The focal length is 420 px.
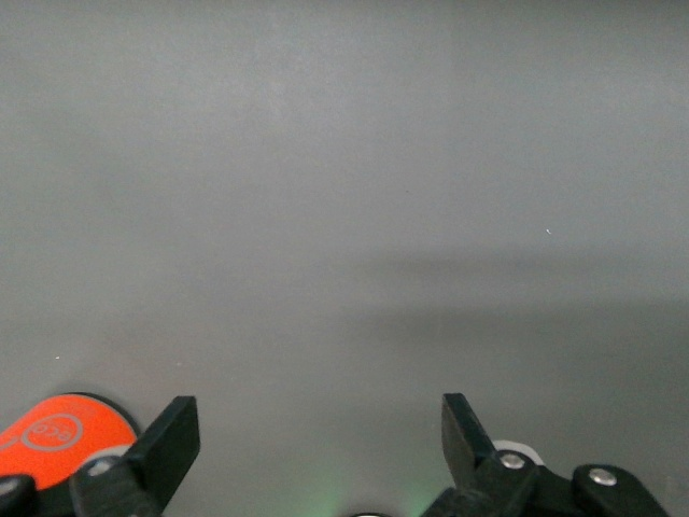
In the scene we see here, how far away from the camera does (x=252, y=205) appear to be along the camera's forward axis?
54.5 cm

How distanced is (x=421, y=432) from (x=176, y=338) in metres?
0.386

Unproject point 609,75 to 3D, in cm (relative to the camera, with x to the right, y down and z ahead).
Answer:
(31.0, -22.1, 48.9)

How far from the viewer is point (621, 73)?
0.488m

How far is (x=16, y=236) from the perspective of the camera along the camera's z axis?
22.39 inches

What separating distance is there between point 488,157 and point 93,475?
0.512 meters

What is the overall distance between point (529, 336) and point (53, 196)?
2.207ft

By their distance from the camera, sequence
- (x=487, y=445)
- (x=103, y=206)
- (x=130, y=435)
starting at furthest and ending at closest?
(x=130, y=435), (x=103, y=206), (x=487, y=445)

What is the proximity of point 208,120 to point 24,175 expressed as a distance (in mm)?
262

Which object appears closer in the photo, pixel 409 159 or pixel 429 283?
pixel 409 159

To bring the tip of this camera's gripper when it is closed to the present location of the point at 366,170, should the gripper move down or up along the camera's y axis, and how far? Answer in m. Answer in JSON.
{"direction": "up", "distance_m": 0.179}

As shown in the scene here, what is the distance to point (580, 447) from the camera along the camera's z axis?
2.017 ft

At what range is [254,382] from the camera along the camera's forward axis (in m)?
0.611

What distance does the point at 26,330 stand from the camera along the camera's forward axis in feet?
1.984

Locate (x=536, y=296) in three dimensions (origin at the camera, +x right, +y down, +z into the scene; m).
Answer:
(0.255, 0.045, 0.561)

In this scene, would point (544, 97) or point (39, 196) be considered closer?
point (544, 97)

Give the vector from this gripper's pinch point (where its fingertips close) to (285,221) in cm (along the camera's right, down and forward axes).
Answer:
(-7.1, -11.7, 38.4)

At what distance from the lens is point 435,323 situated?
1.892 ft

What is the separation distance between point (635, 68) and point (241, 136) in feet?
1.568

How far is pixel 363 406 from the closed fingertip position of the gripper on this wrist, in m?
0.475

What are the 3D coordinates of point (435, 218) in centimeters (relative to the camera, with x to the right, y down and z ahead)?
(11.3, -5.8, 54.0)

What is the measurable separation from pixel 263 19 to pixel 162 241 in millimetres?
308

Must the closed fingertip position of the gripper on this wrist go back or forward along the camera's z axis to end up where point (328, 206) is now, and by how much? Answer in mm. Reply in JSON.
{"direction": "forward", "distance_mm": 377}

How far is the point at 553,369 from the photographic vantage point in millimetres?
586

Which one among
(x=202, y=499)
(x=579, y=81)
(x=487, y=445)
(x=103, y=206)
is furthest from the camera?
(x=202, y=499)

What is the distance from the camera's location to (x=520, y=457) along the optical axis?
0.355ft

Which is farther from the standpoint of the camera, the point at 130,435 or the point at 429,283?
the point at 130,435
